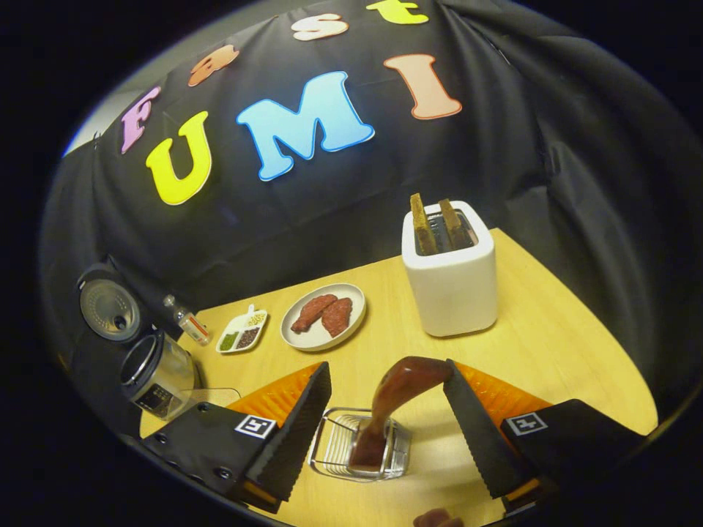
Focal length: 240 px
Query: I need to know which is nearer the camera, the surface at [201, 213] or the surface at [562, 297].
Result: The surface at [562, 297] sits closer.
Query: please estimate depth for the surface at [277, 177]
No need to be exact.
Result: Roughly 62 centimeters.
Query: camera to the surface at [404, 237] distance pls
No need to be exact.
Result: The camera is 31 centimeters from the surface at [404, 237].
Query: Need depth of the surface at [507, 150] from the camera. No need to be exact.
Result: Estimated at 54 centimeters.
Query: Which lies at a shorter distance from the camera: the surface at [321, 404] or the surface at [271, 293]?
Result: The closer one is the surface at [321, 404].
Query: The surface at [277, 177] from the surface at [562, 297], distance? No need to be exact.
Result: 74 centimeters
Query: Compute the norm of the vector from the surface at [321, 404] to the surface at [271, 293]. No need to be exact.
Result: Best guess: 65 centimeters.
